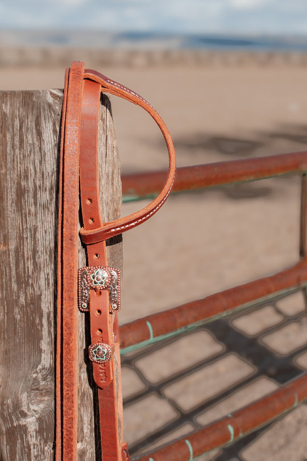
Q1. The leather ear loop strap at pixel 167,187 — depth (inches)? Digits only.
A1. 27.7

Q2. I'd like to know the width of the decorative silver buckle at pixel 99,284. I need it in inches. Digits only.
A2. 1.6

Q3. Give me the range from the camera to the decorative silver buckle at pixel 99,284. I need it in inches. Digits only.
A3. 26.4

